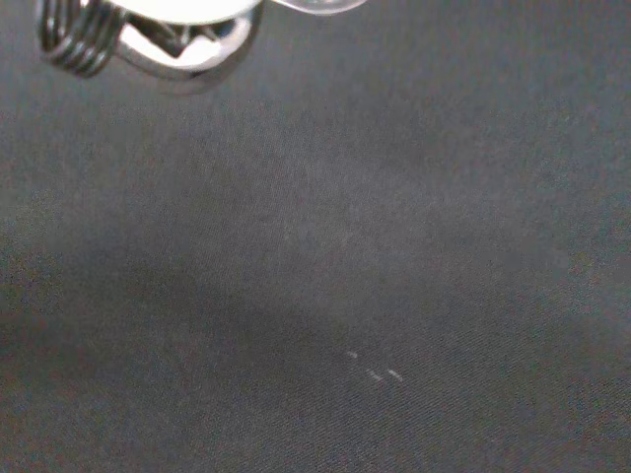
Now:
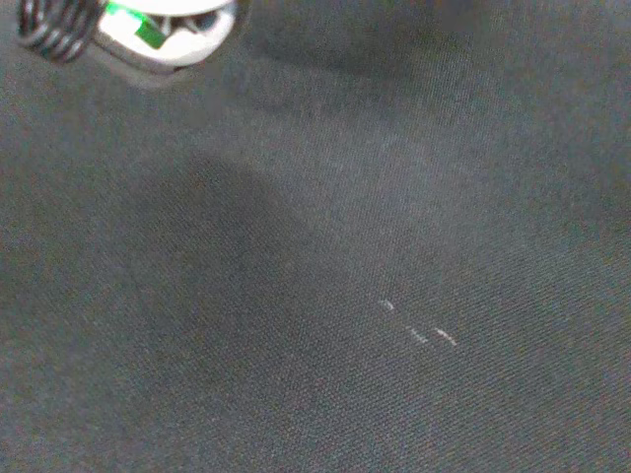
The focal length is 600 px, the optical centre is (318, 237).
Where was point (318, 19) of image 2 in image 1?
[292, 145]
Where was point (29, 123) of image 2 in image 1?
[85, 235]
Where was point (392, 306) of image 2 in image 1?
[356, 355]
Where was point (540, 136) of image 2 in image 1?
[456, 224]
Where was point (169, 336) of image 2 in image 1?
[195, 386]
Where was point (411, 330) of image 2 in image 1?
[370, 372]
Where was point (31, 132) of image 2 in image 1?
[87, 241]
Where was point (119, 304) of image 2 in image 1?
[159, 364]
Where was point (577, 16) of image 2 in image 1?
[480, 133]
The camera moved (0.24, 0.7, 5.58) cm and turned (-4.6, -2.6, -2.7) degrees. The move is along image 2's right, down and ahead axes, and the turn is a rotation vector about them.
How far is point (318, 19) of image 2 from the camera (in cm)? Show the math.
Match in image 1: (292, 145)
Lens distortion: small
With the camera's turn undone = (292, 145) rotated by (4.6, 2.6, 2.7) degrees = (325, 95)
Parallax in y = 95 − 19 = 76 px
Pixels from centre = 95 − 237 = -142 px
Depth = (focal length × move down − pixels from centre × move ahead) ÷ parallax = (600 × 0.7 − (-142) × 5.58) ÷ 76 = (420 − (-792.36)) ÷ 76 = 1212.36 ÷ 76 = 16.0 cm
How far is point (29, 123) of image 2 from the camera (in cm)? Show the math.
Match in image 1: (85, 235)
Lens distortion: small
With the camera's turn undone = (85, 235) rotated by (4.6, 2.6, 2.7) degrees = (116, 177)
Parallax in x = 116 − 29 = 87 px
Pixels from centre = 116 − 318 = -202 px
Depth = (focal length × move right − pixels from centre × move ahead) ÷ parallax = (600 × 0.24 − (-202) × 5.58) ÷ 87 = (144 − (-1127.16)) ÷ 87 = 1271.16 ÷ 87 = 14.6 cm
